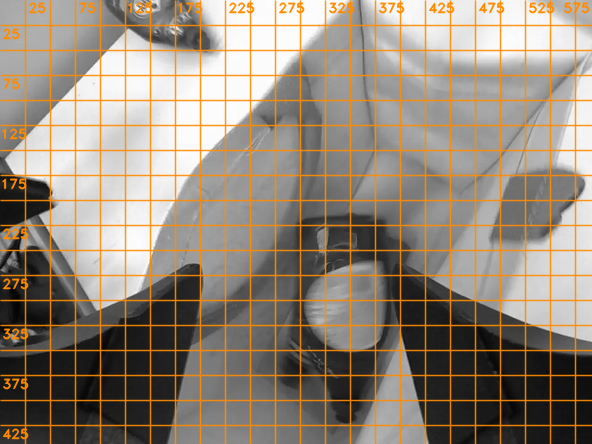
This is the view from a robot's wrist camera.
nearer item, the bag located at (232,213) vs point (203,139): The bag located at (232,213)
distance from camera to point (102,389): 7.6 cm
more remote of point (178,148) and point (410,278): Point (178,148)
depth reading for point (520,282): 39.0 cm
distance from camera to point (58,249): 56.8 cm
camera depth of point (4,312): 43.8 cm
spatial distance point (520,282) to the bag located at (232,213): 32.4 cm
